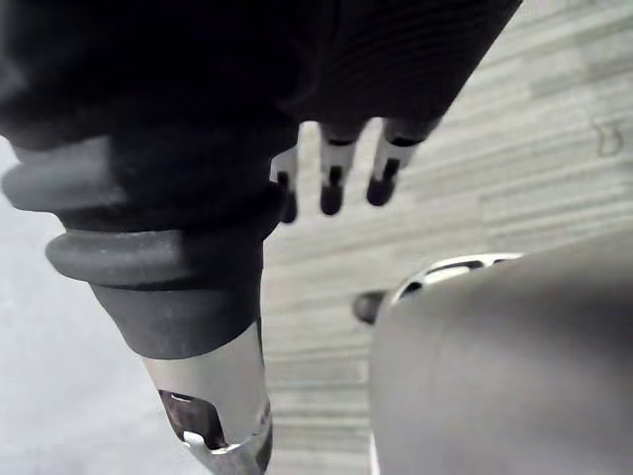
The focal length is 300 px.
Distance of the point at column 65, row 431 from the lens?
Options: 22.6 cm | 13.5 cm | 63.8 cm | 38.0 cm
Answer: 38.0 cm
Distance of the point at column 403, row 23 from the lens?
Options: 20.8 cm | 6.2 cm | 38.3 cm | 11.3 cm
Answer: 6.2 cm
Distance of the point at column 227, row 239 from the lens?
Options: 4.3 cm | 6.1 cm | 3.0 cm
Answer: 6.1 cm
Distance of the point at column 288, row 360 from the lens?
Options: 39.0 cm | 23.4 cm | 64.9 cm | 108.1 cm
Answer: 64.9 cm
Distance of the point at column 286, row 376 from the lens?
Options: 115.3 cm | 64.5 cm
Answer: 64.5 cm
